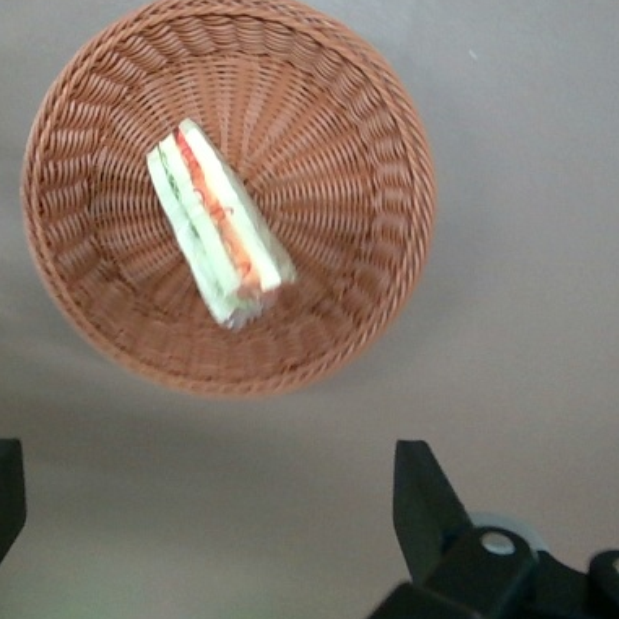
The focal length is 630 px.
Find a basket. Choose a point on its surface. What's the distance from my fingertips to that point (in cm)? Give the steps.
Where the fingertips would meet: at (214, 449), depth ≈ 16.3 cm
Basket: at (298, 101), depth ≈ 46.5 cm
Forward = object depth - fingertip depth = 46.5 - 16.3 = 30.2 cm
Right of the fingertips ≈ 3.9 cm
Down from the fingertips ≈ -16.0 cm
Distance = √(forward² + right² + down²) = √(30.2² + 3.9² + (-16.0)²) = 34.4 cm
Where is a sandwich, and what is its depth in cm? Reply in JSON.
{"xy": [241, 267], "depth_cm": 39.1}
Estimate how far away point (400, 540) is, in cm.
14.1
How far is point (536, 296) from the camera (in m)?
0.518
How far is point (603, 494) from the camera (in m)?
0.564
